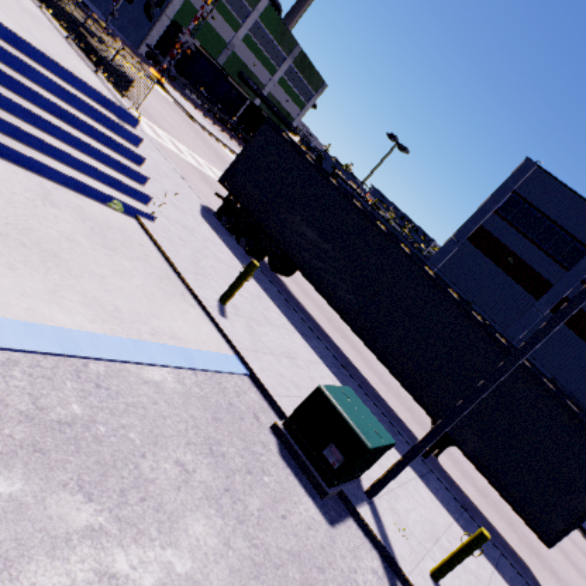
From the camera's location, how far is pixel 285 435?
7331mm

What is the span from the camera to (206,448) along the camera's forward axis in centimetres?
594

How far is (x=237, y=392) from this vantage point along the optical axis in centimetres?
778

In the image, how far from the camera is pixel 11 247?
6.78 metres

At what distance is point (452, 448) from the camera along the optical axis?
15697 mm

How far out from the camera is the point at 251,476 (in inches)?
239

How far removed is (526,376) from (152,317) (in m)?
8.63

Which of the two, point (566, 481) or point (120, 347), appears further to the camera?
point (566, 481)

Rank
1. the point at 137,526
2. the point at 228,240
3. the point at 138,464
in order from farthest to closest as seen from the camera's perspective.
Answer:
the point at 228,240 → the point at 138,464 → the point at 137,526

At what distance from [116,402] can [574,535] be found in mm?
22787

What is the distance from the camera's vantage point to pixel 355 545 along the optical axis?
248 inches

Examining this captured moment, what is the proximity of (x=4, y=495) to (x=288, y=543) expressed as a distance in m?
3.16

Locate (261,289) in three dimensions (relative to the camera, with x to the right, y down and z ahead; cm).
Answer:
(-84, -2, 1355)

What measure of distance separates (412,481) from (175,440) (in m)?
6.16

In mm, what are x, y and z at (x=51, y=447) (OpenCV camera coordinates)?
(-2250, 1490, 4449)

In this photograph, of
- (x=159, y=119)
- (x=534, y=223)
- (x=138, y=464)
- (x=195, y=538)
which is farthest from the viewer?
(x=534, y=223)

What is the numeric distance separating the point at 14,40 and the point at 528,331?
97.8ft

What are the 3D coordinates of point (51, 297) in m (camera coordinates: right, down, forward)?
(-3.10, 0.12, 6.39)

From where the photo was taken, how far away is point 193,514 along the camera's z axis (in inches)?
191

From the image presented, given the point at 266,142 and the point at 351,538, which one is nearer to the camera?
the point at 351,538

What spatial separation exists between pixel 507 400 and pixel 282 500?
7.09 metres

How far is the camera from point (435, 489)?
10.2 m

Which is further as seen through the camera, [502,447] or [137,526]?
[502,447]
